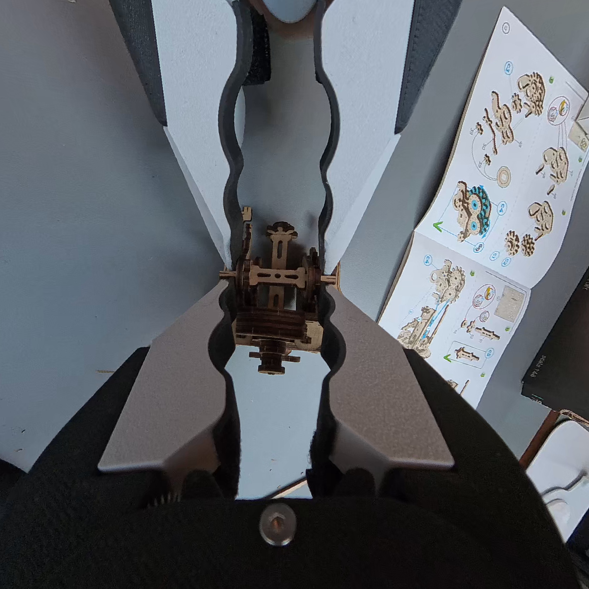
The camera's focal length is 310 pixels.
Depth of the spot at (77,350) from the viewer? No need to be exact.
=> It's roughly 0.16 m from the lens.
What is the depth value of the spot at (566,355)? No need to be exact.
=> Its depth is about 0.29 m.
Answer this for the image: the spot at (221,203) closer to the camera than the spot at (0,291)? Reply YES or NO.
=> YES
